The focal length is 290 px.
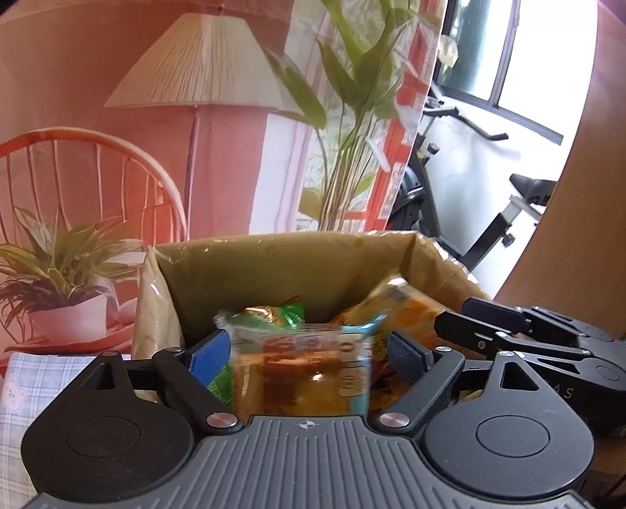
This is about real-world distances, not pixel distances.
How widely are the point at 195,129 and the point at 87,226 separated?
182mm

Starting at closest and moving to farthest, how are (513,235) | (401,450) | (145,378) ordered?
(401,450), (145,378), (513,235)

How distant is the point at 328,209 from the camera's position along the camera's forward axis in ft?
1.780

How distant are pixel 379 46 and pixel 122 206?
456mm

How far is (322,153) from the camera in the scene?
0.455 metres

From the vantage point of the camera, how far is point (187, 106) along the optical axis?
0.930 ft

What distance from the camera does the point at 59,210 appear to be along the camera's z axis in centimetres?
24.6

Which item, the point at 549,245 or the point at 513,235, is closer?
the point at 549,245

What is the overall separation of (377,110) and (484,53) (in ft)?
4.474

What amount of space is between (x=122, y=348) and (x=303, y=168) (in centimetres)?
41.8

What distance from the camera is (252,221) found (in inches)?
17.89

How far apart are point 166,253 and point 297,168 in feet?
0.942

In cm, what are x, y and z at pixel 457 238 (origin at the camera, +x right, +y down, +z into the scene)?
(70.0, -12.6, 121.9)

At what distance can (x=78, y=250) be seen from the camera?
289 mm

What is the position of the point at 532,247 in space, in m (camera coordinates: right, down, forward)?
(0.470, -0.038, 0.473)

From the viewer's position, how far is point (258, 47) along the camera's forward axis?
11.14 inches

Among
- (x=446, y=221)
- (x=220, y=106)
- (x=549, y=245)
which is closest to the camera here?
(x=220, y=106)

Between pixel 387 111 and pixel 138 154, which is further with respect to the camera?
pixel 387 111

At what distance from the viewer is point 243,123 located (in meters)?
0.344

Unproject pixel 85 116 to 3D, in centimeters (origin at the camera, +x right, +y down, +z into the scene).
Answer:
(-23.3, -15.8, 21.1)

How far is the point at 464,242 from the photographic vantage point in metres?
1.188

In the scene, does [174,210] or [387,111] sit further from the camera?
[387,111]

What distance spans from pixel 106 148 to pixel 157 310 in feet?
0.716
